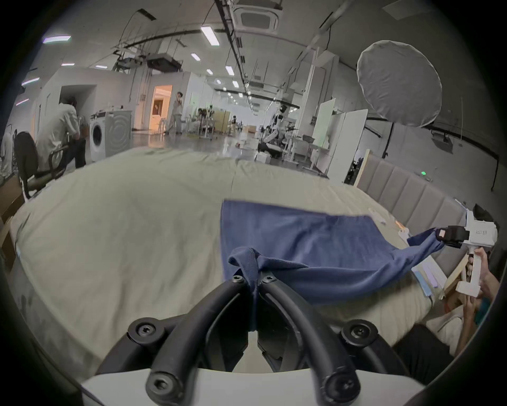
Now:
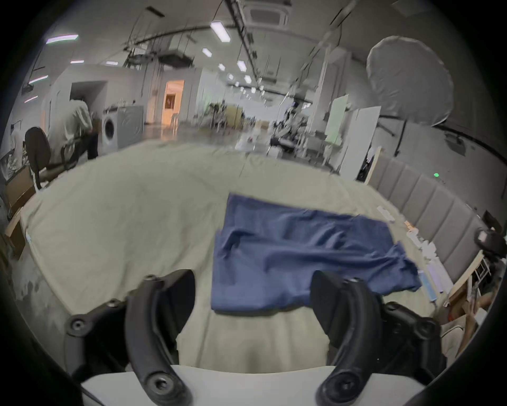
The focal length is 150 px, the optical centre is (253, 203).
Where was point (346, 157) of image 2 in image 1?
[334, 160]
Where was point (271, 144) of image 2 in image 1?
[258, 149]
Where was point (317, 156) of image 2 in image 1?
[305, 161]
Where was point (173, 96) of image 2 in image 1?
[160, 101]
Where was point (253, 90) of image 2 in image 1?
[241, 95]
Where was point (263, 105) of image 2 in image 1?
[250, 110]
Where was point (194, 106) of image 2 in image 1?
[181, 112]
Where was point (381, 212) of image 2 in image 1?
[372, 214]
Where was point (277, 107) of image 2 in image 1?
[264, 111]
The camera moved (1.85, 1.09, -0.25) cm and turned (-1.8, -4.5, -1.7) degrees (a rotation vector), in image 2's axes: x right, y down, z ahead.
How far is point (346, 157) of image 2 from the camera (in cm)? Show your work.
Same point in image 1: (334, 160)
Lens distortion: too large to triangulate
Depth ≈ 300.6 cm
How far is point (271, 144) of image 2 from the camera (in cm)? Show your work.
Same point in image 1: (258, 149)
Lens distortion: small
Without the rotation = (258, 149) rotated by (1.8, 4.5, 1.7) degrees = (272, 144)
Disparity in x = 272 − 271 = 1 px, too small to triangulate
Depth ≈ 397.6 cm
